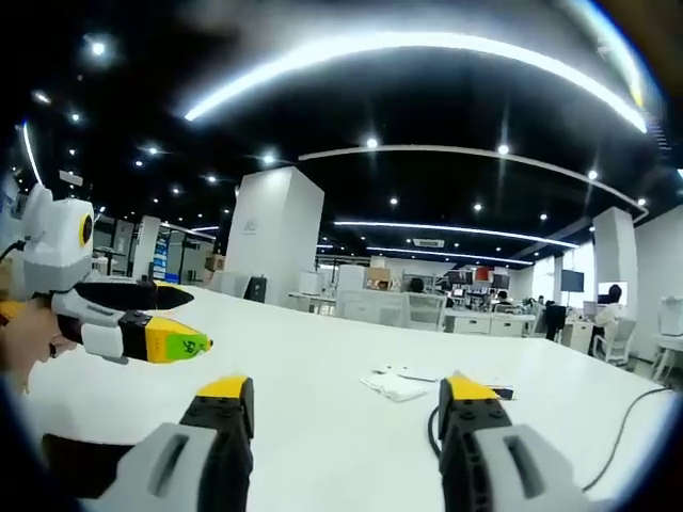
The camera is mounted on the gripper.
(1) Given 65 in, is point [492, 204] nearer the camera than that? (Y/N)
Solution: N
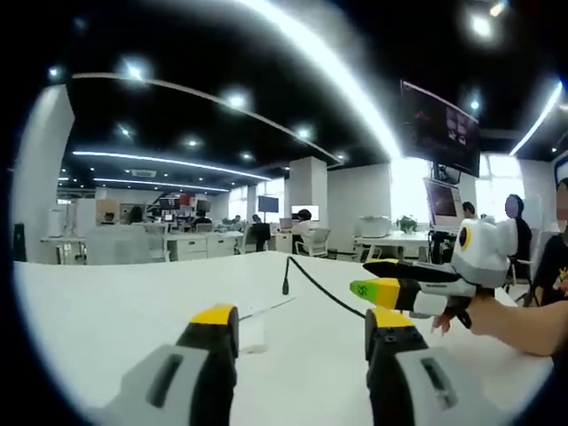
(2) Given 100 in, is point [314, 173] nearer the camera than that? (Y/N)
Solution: N
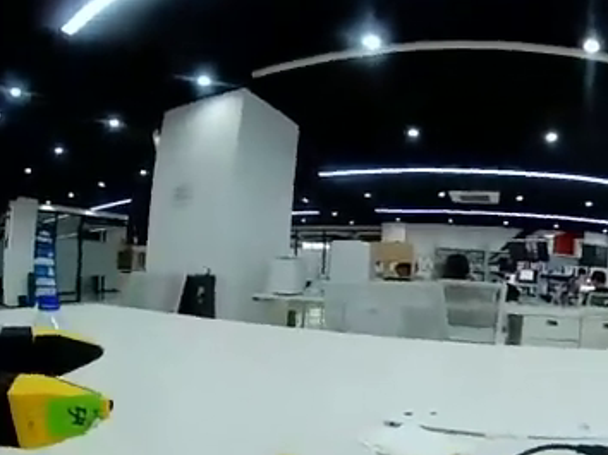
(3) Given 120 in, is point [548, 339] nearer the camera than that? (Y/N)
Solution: Y
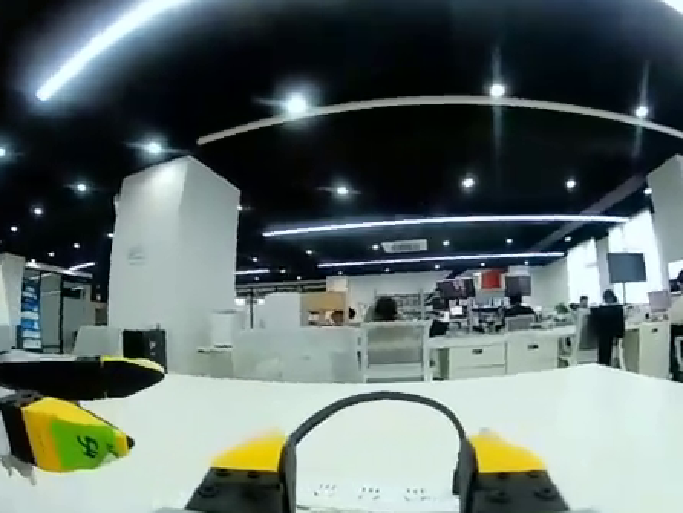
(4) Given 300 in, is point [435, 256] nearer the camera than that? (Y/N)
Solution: Y
